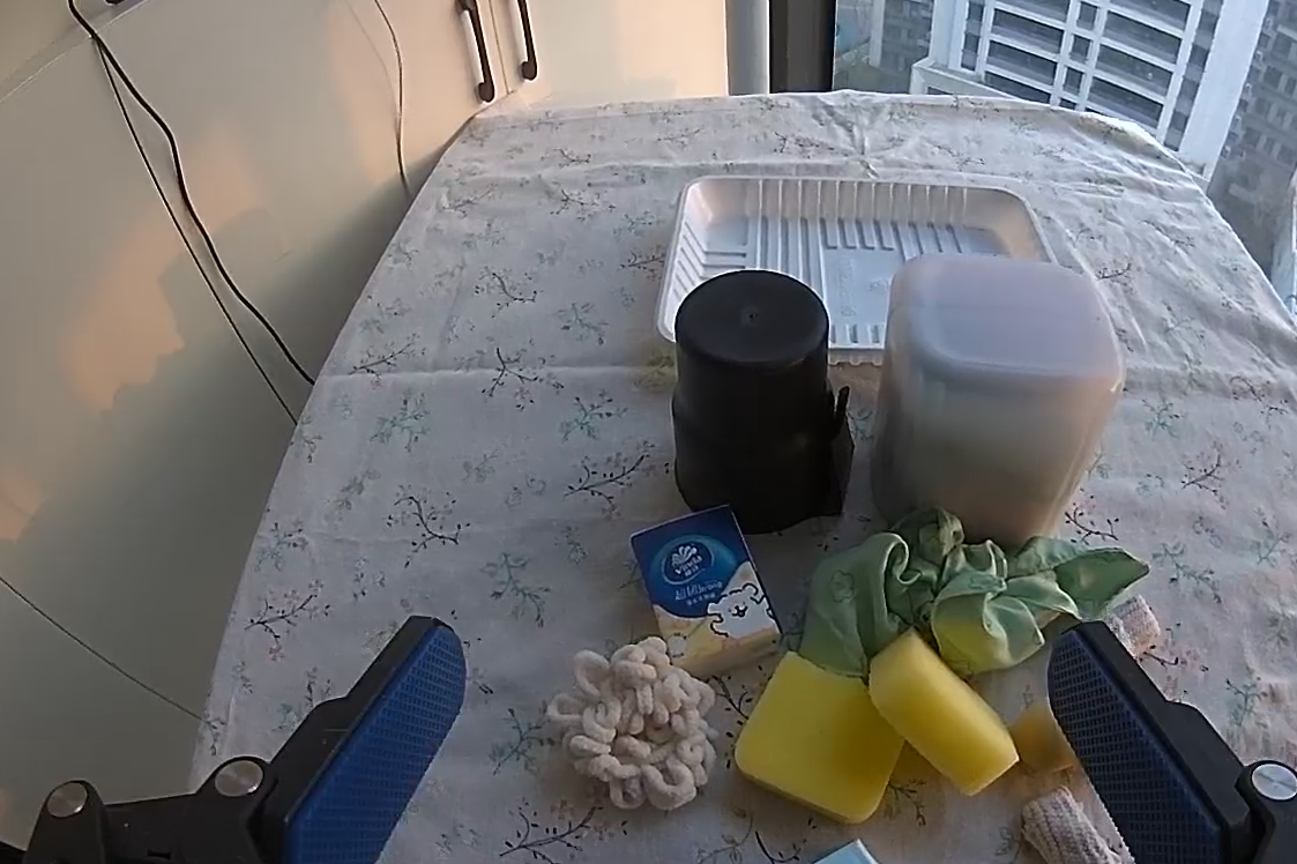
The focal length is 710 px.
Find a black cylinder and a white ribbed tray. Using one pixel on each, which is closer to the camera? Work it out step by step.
Black cylinder: pixel (754, 404), depth ≈ 31.1 cm
White ribbed tray: pixel (852, 243), depth ≈ 53.0 cm
Depths: 31.1 < 53.0
Closer to the camera: black cylinder
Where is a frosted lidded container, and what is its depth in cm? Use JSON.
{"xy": [991, 404], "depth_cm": 28.7}
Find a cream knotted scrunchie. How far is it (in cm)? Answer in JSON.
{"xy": [633, 722], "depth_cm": 27.4}
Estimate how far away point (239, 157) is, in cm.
48.3
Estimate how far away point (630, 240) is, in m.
0.54
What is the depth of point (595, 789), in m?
0.29
